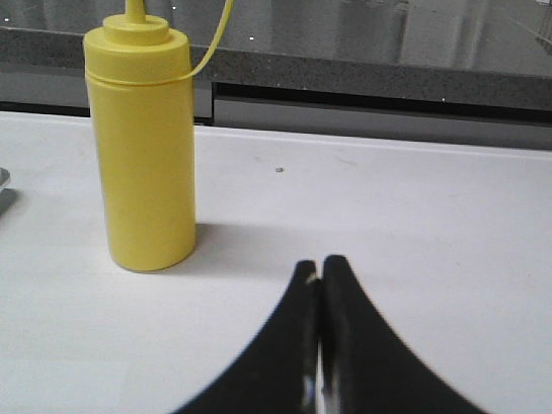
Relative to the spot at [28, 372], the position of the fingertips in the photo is higher.
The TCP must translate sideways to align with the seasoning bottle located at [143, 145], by 5 inches left.
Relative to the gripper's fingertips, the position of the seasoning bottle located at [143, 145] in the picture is higher.
